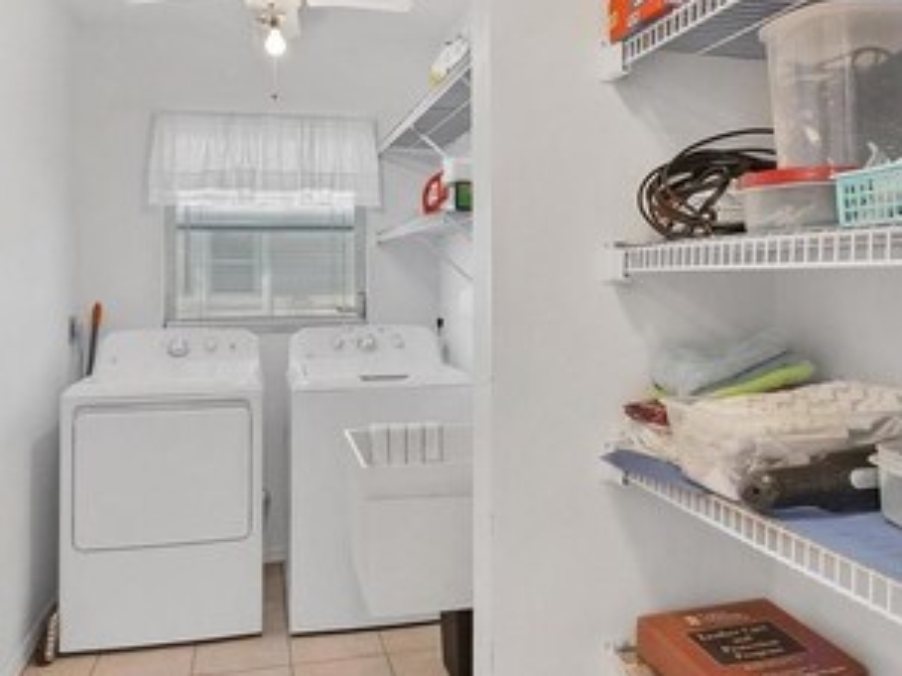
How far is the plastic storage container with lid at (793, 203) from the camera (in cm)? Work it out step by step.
Endpoints: (739, 202), (836, 192)
Physical size ≈ 11.3 cm
Size in pixels = √((836 − 739)² + (202 − 192)²) = 98 px
Focal length ≈ 840 px
Depth = focal length × physical size / size in pixels = 840 × 11.3 / 98 = 96.9 cm
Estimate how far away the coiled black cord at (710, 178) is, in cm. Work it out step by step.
Endpoints: (651, 169), (772, 169)
Physical size ≈ 18.5 cm
Size in pixels = 772 − 651 = 121 px
Depth = focal length × physical size / size in pixels = 840 × 18.5 / 121 = 128.4 cm
